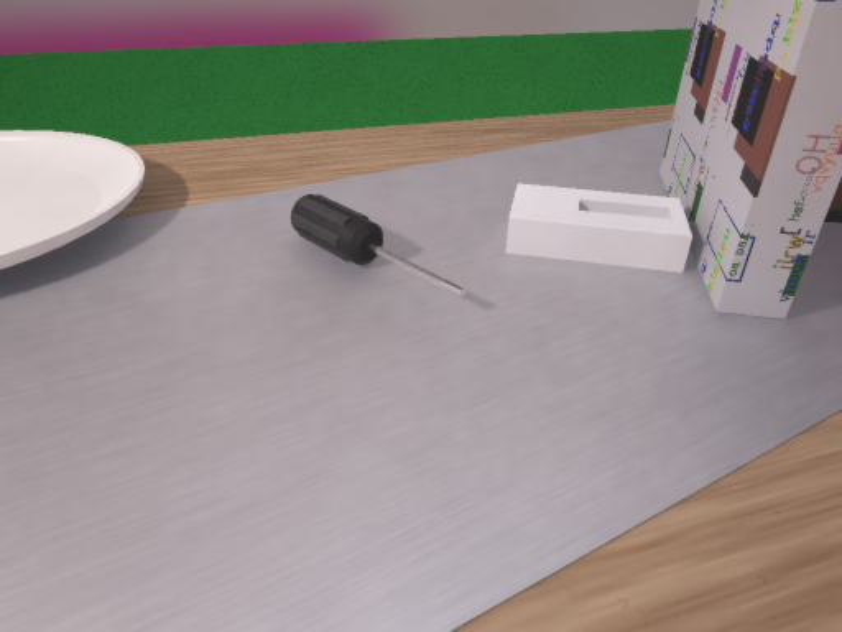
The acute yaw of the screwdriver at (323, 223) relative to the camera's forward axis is 45°.
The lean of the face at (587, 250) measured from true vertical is 0°.
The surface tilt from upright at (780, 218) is 0°.
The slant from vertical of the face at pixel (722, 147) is 0°.
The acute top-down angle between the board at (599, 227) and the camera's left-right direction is 13°.
